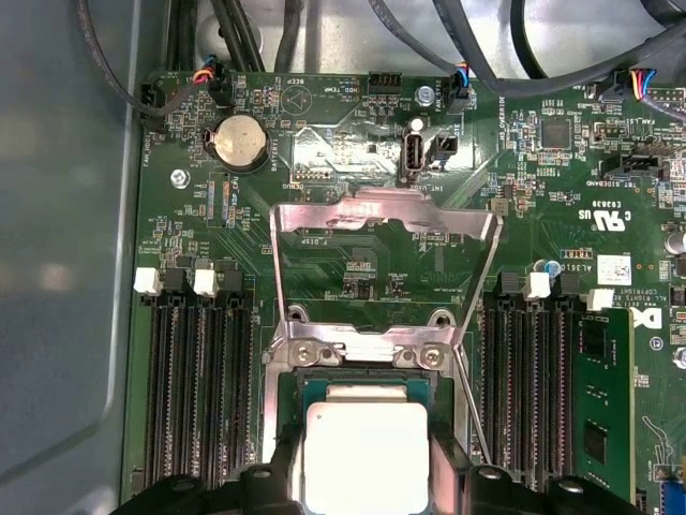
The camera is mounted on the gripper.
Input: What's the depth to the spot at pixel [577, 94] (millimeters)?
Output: That's 167 mm.
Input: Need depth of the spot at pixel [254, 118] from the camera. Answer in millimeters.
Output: Around 161 mm.
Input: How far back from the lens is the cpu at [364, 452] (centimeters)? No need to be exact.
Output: It's 15 cm away.
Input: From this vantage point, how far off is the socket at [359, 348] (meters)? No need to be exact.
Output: 0.15 m from the camera.
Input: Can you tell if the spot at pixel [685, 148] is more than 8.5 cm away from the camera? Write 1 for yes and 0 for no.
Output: 1
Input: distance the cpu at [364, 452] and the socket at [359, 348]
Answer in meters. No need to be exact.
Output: The distance is about 0.04 m.
